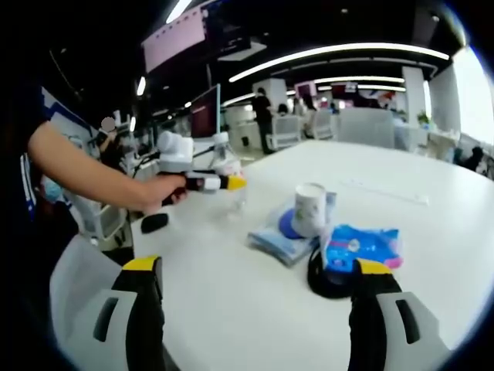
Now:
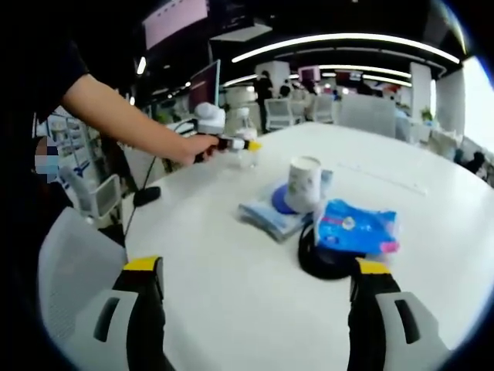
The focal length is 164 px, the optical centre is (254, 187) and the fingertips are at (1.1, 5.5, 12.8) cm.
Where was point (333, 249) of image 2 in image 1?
[341, 271]
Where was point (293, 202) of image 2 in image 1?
[300, 227]
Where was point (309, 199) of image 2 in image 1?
[316, 224]
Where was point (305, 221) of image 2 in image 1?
[312, 245]
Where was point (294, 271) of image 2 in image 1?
[304, 294]
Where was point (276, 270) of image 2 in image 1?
[286, 293]
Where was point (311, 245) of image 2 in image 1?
[319, 268]
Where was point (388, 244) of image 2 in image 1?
[392, 260]
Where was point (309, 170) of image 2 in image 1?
[315, 198]
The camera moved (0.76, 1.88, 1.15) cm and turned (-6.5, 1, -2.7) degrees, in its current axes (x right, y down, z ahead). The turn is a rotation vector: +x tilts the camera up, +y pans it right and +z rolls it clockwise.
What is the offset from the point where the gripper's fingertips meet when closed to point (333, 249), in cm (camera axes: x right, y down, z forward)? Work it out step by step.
In image 1: (341, 271)
Lens distortion: too large to triangulate
Depth: about 17.3 cm
Right of the camera: about 9.7 cm
Down from the camera: about 7.5 cm
From the fingertips = (right, down, depth) - fingertips = (9.7, 7.5, 17.3) - (1.1, 5.5, 12.8) = (8.6, 2.0, 4.5) cm
Would closing now pinch that exact spot? no
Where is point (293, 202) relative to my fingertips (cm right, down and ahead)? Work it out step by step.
In image 1: (300, 227)
Lens distortion: small
Without the rotation = (300, 227) rotated by (6.5, -1, 2.7) degrees = (295, 210)
Parallax in y = 210 - 202 = 8 px, too small to triangulate
Depth: about 27.9 cm
Right of the camera: about 6.8 cm
Down from the camera: about 2.5 cm
From the fingertips = (right, down, depth) - fingertips = (6.8, 2.5, 27.9) - (1.1, 5.5, 12.8) = (5.7, -3.0, 15.1) cm
Would closing now pinch that exact spot? no
